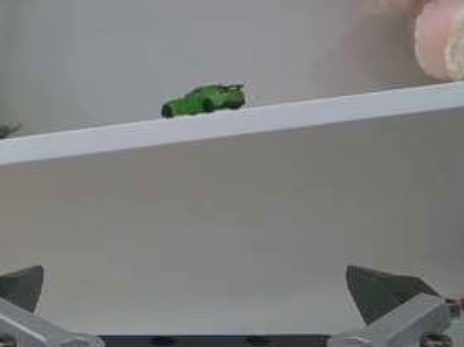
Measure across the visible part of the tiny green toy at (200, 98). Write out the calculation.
Actual size ~ 7.8 cm
Edges: (162, 104), (244, 93)
Apparent size = sqrt((244 - 162)**2 + (104 - 93)**2) = 83 px
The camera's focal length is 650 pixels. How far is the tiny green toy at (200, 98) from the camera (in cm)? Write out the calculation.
Depth = focal length * actual size / apparent size = 650 * 7.8 / 83 = 61.1 cm
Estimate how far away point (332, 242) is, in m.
0.711
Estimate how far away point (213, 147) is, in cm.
71.2
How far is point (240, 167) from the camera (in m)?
0.711
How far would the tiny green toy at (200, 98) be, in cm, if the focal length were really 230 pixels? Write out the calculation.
Depth = focal length * actual size / apparent size = 230 * 7.8 / 83 = 21.6 cm
